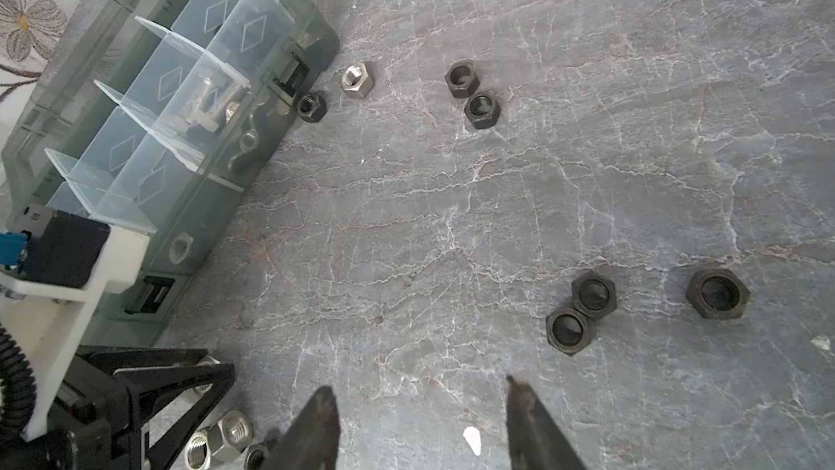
In the frame, is the black nut at pixel (719,295) to the right or to the left of the silver nut at pixel (358,81)?
=> right
From where the camera sits, is the silver nut at pixel (358,81) closer or farther than the black nut at pixel (719,295)?
=> farther
To be placed on the silver nut at pixel (358,81), does the black nut at pixel (719,295) have to go down or up in the frame?
=> up
